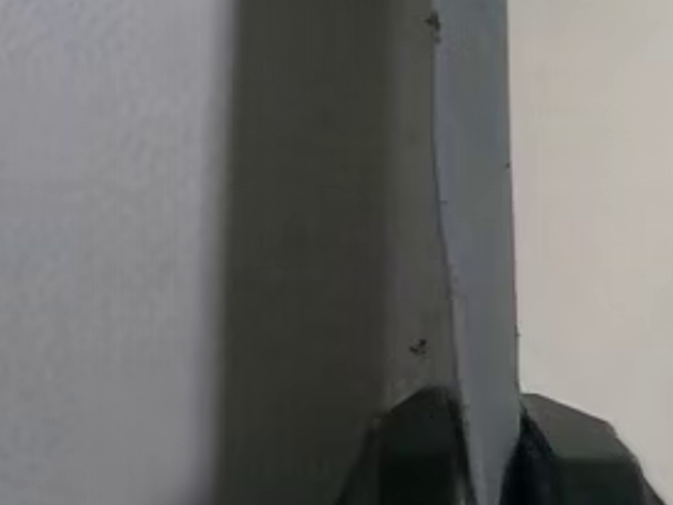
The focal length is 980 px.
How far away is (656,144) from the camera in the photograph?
13.4 centimetres

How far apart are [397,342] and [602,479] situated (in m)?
0.04

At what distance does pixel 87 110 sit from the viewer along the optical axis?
114 mm

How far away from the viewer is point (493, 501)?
3.05 inches

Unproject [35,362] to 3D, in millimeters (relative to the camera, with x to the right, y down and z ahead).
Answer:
(-31, 11, 101)

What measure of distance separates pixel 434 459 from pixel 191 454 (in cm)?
3.4

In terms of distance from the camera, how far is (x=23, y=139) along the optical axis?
11.1 centimetres

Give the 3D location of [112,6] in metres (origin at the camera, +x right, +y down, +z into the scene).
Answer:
(-0.026, -0.029, 0.121)

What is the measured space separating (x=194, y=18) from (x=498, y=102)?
0.05 m

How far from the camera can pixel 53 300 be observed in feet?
0.34

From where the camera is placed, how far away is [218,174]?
0.372ft

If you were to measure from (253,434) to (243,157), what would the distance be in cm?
3.3

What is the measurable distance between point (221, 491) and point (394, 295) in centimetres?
2.9

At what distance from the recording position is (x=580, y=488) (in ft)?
0.23

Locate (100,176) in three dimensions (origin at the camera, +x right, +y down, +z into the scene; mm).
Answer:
(-26, -8, 111)

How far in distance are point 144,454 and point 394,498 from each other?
0.121 feet

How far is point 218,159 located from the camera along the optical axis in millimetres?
114

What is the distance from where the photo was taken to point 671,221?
0.13m
